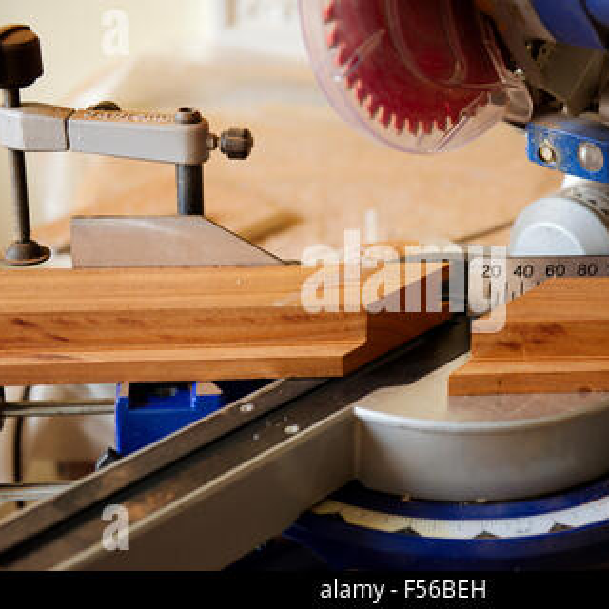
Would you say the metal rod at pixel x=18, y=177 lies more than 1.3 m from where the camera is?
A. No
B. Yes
A
